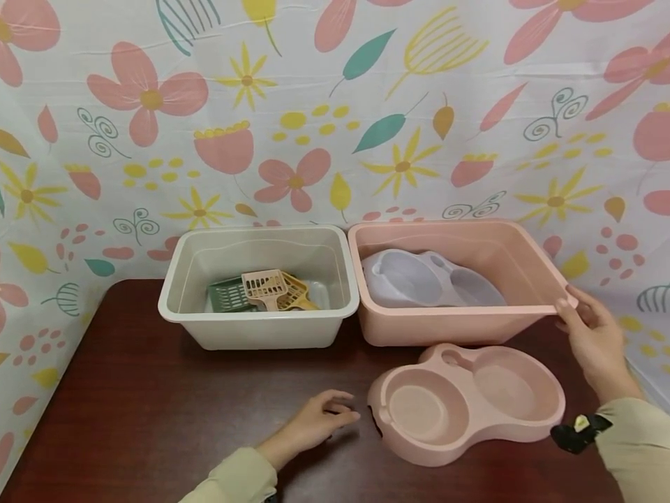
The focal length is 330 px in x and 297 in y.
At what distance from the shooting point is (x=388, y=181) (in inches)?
23.08

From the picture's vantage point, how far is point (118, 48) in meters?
0.346

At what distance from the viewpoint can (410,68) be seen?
42.5cm

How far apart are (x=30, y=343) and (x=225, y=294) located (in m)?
0.361

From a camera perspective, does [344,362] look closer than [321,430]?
No

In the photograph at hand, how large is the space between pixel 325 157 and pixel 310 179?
0.051 meters

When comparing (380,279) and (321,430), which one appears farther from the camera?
(380,279)

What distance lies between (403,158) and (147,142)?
391 millimetres

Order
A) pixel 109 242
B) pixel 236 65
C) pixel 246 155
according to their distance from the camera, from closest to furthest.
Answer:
pixel 236 65 < pixel 246 155 < pixel 109 242

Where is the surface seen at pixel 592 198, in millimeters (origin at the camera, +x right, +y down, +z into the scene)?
(430, -99, 645)

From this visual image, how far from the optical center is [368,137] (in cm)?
50.3

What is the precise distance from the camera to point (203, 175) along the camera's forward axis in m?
0.517

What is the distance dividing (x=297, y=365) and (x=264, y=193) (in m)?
0.366

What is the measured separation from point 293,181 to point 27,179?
434 millimetres

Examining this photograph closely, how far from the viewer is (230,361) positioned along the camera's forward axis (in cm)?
63.0

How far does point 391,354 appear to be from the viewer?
65.5 centimetres

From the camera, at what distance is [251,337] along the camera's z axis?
591mm

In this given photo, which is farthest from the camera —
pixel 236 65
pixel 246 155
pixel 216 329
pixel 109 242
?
pixel 109 242

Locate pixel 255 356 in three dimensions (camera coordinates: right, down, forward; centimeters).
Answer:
(-15.6, 23.2, 64.2)

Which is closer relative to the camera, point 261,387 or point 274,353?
point 261,387

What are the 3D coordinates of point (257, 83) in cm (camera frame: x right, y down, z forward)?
(-9.8, -23.6, 41.0)

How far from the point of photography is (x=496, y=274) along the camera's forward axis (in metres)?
0.740

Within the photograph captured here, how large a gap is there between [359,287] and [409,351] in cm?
21.2
